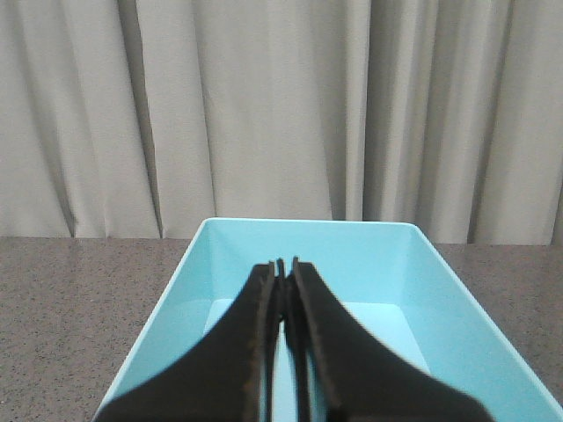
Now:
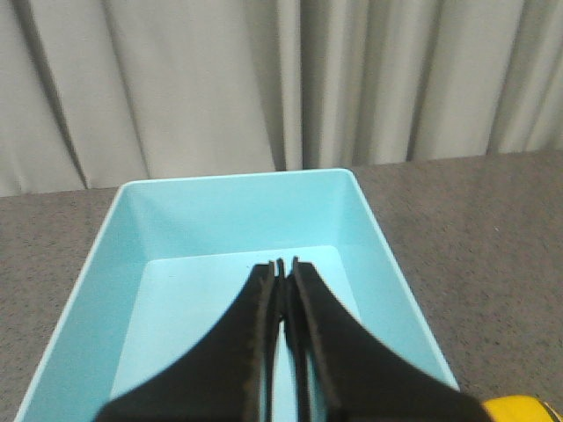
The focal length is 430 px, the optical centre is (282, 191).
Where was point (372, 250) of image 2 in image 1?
[440, 294]
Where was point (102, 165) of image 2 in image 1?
[179, 216]
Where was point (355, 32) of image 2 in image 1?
[420, 117]
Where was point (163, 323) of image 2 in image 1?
hidden
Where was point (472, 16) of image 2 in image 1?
[533, 108]
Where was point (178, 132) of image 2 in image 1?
[250, 193]
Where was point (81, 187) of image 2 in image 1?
[157, 236]
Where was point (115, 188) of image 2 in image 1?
[186, 239]
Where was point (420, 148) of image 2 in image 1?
[481, 233]
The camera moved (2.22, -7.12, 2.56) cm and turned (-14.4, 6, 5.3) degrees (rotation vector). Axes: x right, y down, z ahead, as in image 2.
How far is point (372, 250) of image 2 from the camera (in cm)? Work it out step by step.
Match in image 1: (440, 294)
Lens distortion: small
Without the rotation = (440, 294) rotated by (14.4, -6, -5.3) degrees = (391, 171)
Parallax in y = 171 - 250 = -79 px
Pixels from centre = 171 - 191 = -20 px
Depth = (focal length * move down - pixels from centre * move ahead) / parallax = (430 * (-7.12) - (-20) * 2.56) / (-79) = (-3061.6 - (-51.2)) / (-79) = -3010.4 / (-79) = 38.1 cm
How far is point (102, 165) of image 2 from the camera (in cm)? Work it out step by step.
Match in image 1: (179, 216)
Lens distortion: small
Without the rotation = (179, 216) rotated by (14.4, -6, -5.3) degrees = (126, 118)
Parallax in y = 118 - 165 = -47 px
Pixels from centre = 118 - 191 = -73 px
Depth = (focal length * move down - pixels from centre * move ahead) / parallax = (430 * (-7.12) - (-73) * 2.56) / (-47) = (-3061.6 - (-186.88)) / (-47) = -2874.72 / (-47) = 61.2 cm
